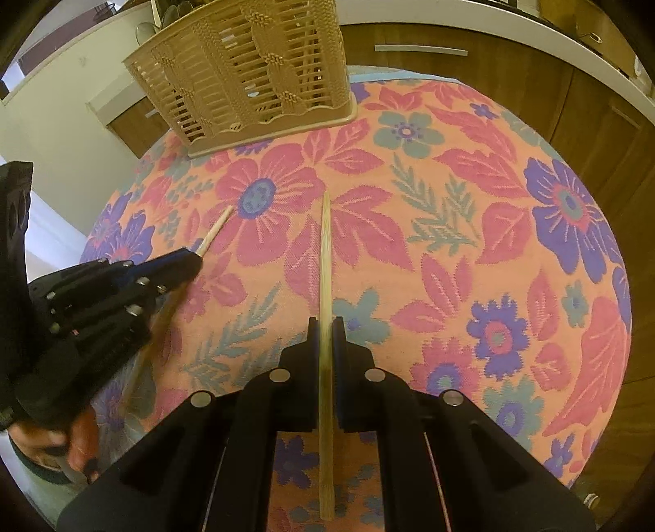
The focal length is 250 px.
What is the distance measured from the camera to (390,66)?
293 millimetres

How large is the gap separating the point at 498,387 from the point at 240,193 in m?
0.221

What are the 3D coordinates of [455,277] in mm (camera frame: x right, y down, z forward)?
(73, 6, 128)

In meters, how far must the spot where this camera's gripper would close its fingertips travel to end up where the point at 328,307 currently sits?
0.015

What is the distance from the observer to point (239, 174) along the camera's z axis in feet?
0.652

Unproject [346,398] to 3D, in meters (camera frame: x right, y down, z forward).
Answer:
(0.006, 0.042, 0.072)

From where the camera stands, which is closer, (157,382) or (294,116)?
(157,382)

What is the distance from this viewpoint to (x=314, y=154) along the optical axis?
0.621 feet

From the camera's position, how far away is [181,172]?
0.745 feet

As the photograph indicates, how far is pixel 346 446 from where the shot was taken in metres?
0.104

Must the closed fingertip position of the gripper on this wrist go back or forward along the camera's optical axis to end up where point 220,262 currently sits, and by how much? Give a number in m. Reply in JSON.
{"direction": "forward", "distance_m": 0.035}

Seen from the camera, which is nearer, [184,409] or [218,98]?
[184,409]

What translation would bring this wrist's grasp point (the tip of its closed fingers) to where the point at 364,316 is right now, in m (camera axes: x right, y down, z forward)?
(0.019, -0.010, 0.002)

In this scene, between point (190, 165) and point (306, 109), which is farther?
point (190, 165)

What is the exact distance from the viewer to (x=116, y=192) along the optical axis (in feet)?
0.854

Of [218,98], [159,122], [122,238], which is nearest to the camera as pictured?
[218,98]

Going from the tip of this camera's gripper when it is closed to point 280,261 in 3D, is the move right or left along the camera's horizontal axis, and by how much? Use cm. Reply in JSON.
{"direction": "left", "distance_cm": 3.0}

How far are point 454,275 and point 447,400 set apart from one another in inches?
3.20

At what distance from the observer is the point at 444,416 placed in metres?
0.060

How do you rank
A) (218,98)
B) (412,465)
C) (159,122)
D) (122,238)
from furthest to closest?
(159,122) → (122,238) → (218,98) → (412,465)

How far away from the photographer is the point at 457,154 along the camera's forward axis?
0.163 m

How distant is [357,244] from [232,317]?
0.089m

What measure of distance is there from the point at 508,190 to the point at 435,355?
13.0 centimetres

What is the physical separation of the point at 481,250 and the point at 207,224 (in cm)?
19.6

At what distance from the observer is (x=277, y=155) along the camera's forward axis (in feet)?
0.652

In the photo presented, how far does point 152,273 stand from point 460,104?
30.1cm

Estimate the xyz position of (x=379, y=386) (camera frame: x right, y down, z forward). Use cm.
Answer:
(1.7, 3.9, 7.4)
